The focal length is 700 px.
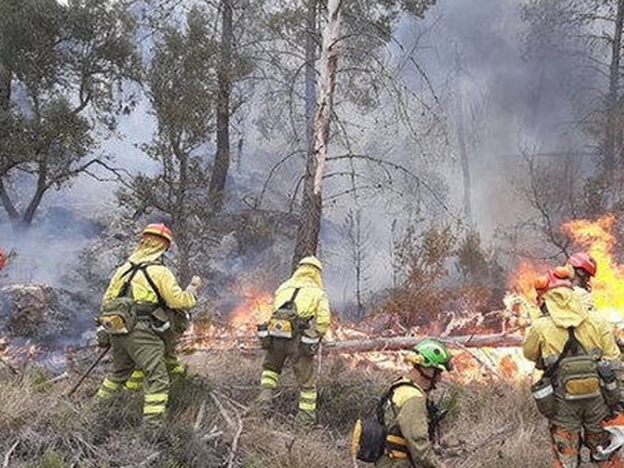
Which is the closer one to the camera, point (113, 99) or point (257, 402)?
point (257, 402)

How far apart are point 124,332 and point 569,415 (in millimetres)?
3643

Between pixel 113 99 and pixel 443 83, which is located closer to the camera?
pixel 113 99

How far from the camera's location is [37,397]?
19.3 ft

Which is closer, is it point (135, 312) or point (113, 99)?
point (135, 312)

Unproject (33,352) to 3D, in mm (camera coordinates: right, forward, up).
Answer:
(-4562, 12046, -1955)

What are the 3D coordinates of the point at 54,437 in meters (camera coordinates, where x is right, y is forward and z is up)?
(-1.89, 5.34, -1.50)

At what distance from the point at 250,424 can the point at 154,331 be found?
115 centimetres

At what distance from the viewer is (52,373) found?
8.90 meters

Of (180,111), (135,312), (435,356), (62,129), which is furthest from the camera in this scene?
(62,129)

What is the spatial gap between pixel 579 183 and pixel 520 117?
7353mm

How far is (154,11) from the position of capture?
1602 centimetres

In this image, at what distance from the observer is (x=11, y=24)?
15.4m

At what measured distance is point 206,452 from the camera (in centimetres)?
536

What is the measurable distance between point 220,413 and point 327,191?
21288 mm

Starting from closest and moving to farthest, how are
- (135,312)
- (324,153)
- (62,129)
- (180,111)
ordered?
1. (135,312)
2. (324,153)
3. (180,111)
4. (62,129)

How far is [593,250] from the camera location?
14760 millimetres

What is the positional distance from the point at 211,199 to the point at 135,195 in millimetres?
1751

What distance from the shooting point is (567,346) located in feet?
16.1

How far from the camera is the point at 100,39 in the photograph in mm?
16376

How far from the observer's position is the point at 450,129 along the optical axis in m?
28.7

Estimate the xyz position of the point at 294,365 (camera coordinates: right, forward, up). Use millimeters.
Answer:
(-163, 6676, -1247)

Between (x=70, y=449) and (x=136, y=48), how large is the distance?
1340 centimetres
